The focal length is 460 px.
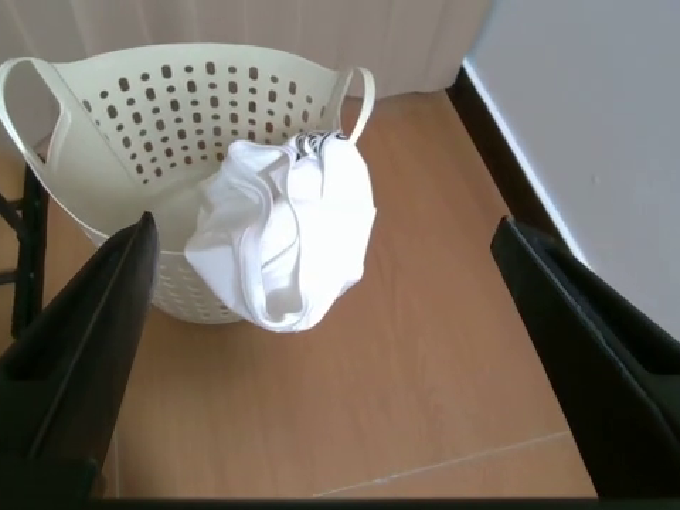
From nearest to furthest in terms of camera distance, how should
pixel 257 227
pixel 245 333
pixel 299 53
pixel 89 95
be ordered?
pixel 257 227 < pixel 89 95 < pixel 245 333 < pixel 299 53

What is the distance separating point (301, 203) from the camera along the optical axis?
510 millimetres

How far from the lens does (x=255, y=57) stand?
0.735 m

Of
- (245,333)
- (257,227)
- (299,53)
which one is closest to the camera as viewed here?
(257,227)

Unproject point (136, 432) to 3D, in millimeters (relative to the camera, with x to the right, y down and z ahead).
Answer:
(-328, 287, 701)

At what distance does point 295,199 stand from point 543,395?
2.000 ft

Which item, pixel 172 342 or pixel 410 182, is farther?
pixel 410 182

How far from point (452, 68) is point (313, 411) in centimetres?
91.6

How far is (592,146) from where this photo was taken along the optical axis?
876 mm

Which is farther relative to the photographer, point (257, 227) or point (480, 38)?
point (480, 38)

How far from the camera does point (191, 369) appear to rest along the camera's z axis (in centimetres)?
77.2

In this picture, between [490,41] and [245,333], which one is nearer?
[245,333]

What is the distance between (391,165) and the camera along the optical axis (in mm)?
1107

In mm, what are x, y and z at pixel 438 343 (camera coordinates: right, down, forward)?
(179, 165, 871)

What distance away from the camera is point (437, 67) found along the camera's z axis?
1175 millimetres

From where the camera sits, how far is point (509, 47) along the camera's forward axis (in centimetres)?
103.3

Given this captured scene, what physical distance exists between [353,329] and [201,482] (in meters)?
0.363

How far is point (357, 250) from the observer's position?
0.557 metres

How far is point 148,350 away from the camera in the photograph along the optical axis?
77.6cm

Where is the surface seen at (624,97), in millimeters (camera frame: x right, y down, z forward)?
(467, -262, 801)

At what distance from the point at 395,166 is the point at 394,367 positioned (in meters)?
0.497

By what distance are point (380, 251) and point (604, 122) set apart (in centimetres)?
45.7

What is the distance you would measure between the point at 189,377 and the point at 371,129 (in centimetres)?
73.6
